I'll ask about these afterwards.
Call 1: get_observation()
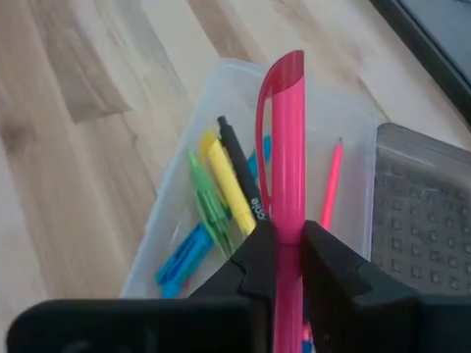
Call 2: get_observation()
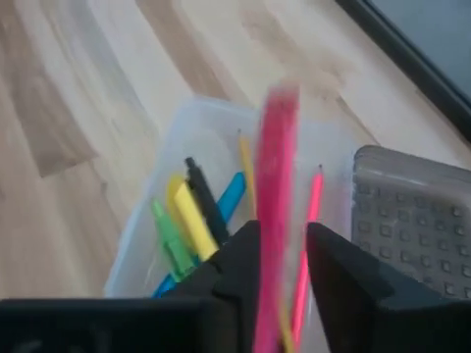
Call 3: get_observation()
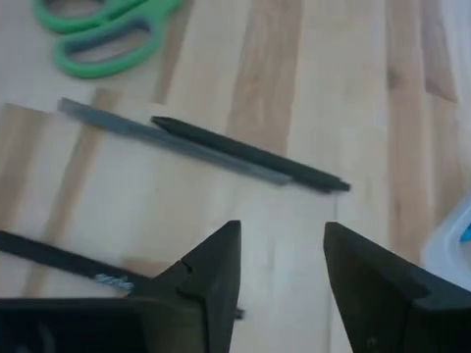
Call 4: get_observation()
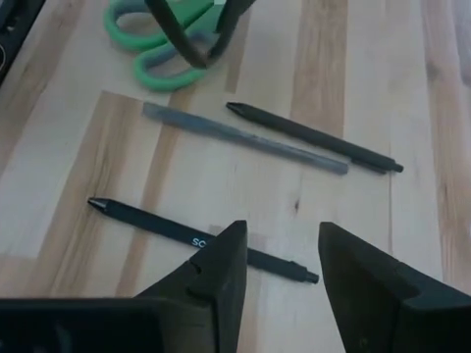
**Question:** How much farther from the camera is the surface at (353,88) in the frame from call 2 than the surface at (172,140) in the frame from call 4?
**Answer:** 10.3 cm

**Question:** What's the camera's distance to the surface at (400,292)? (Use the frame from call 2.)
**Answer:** 5.8 cm

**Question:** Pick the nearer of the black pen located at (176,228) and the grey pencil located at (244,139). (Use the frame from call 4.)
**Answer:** the black pen

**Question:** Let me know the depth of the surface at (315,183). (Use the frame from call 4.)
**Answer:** 22.7 cm

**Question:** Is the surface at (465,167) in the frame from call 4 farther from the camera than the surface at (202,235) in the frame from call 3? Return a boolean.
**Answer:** true

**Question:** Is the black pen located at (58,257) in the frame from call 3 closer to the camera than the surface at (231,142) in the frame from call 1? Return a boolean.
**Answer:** true

